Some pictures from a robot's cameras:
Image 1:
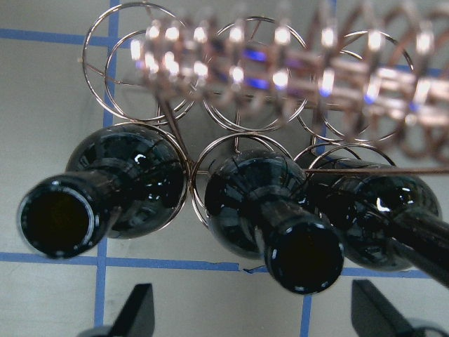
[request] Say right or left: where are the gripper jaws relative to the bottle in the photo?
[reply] right
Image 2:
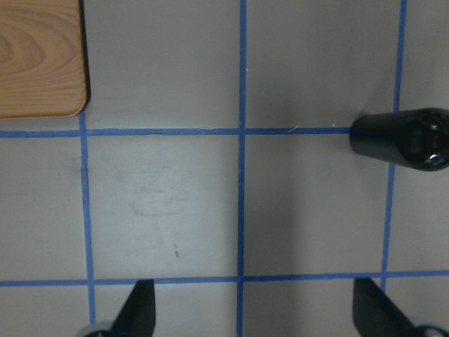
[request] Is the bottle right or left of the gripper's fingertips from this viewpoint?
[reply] right
